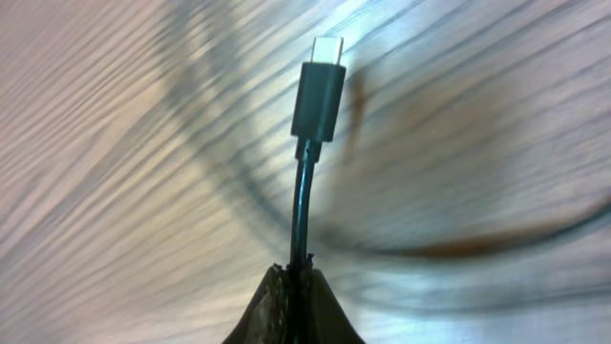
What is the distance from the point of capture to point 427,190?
0.442 ft

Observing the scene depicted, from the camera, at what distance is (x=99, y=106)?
175 mm

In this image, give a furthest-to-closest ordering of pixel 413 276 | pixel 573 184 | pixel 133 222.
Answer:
pixel 133 222 → pixel 413 276 → pixel 573 184

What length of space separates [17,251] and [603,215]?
35.5 cm

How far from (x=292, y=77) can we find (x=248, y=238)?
8.7 cm

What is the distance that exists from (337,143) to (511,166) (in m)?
0.07

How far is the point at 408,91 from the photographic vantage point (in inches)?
4.98

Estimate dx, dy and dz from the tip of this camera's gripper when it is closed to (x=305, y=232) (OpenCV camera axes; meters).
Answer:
(0.001, -0.016, 0.000)

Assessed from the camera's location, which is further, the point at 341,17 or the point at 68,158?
the point at 68,158

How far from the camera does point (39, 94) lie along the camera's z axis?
0.19 meters

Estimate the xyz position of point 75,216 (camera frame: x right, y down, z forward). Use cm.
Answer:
(-15.1, 3.0, 20.4)

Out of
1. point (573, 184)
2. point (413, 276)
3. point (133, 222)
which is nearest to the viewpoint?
point (573, 184)

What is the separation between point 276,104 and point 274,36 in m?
0.03

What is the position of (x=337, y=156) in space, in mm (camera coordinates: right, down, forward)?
(16, -7, 142)

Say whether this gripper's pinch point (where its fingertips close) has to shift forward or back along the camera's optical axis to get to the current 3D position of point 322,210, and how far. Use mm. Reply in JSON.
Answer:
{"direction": "forward", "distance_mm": 57}

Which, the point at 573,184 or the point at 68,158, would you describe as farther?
the point at 68,158

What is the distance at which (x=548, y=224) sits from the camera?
0.12m

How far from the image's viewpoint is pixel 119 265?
0.20 meters

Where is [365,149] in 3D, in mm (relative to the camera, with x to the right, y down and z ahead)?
(28, -9, 138)

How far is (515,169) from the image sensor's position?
0.12 metres

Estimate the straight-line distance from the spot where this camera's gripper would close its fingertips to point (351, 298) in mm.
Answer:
77

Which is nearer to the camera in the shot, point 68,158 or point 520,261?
point 520,261

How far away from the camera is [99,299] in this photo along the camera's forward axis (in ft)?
0.72

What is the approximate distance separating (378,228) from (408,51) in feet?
0.26

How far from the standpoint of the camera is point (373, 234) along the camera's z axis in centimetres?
14.7

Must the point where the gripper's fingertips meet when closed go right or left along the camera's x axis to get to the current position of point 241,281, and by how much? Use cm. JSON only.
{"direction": "left", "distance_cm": 3.5}

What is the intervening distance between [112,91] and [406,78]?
154mm
